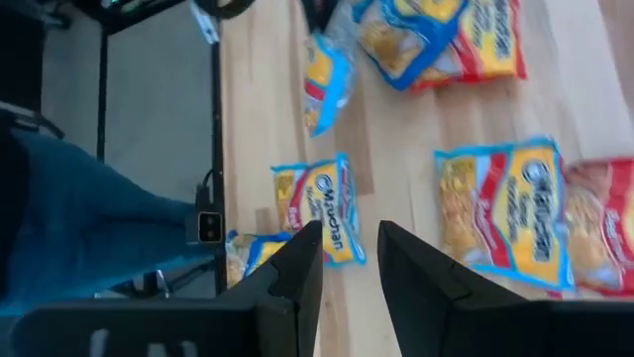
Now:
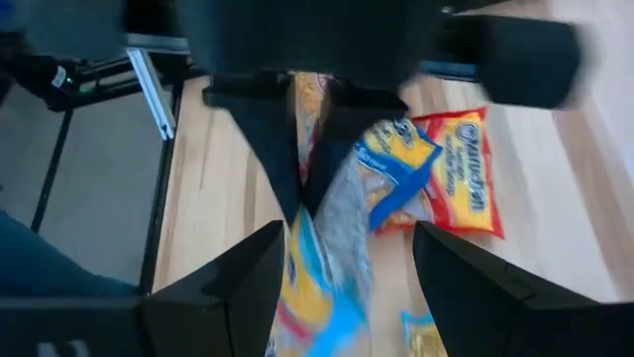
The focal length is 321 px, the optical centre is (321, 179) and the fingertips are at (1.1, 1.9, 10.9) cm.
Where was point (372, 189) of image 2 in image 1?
[406, 49]
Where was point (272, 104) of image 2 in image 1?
out of view
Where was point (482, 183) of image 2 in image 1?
[508, 33]
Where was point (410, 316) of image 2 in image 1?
[443, 153]
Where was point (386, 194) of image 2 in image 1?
[419, 53]
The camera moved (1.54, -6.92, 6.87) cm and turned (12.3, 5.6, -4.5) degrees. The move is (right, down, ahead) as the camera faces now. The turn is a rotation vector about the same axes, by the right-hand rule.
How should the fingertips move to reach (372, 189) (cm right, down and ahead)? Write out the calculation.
Match in image 1: (406, 49)
Lens distortion: small
Without the rotation = (406, 49) rotated by (-12.3, -5.6, 4.5) degrees = (376, 131)
Shift in y = 131 - 189 = -58 px
Pixels from centre = 131 - 179 = -48 px
Depth = (focal length * move down - pixels from centre * move ahead) / shift = (321 * (-6.92) - (-48) * 6.87) / (-58) = (-2221.32 - (-329.76)) / (-58) = -1891.56 / (-58) = 32.6 cm
Right of the camera = (x - centre x) * depth / focal length = (372 - 321) * 32.6 / 321 = 5.2 cm
Down from the camera = (y - centre y) * depth / focal length = (189 - 179) * 32.6 / 321 = 1.0 cm
From the fingertips = (right, down, depth) - fingertips = (5.2, 1.0, 32.6) - (1.1, 1.9, 10.9) = (4.1, -0.9, 21.7) cm
Between the fingers? no
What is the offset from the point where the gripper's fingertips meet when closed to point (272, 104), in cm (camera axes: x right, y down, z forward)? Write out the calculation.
Match in image 1: out of view, so can't triangulate
Depth ≈ 11.3 cm
Right of the camera = (x - centre x) * depth / focal length = (272 - 321) * 11.3 / 321 = -1.7 cm
Down from the camera = (y - centre y) * depth / focal length = (104 - 179) * 11.3 / 321 = -2.6 cm
From the fingertips = (right, down, depth) - fingertips = (-1.7, -2.6, 11.3) - (1.1, 1.9, 10.9) = (-2.8, -4.5, 0.4) cm
Between the fingers? no
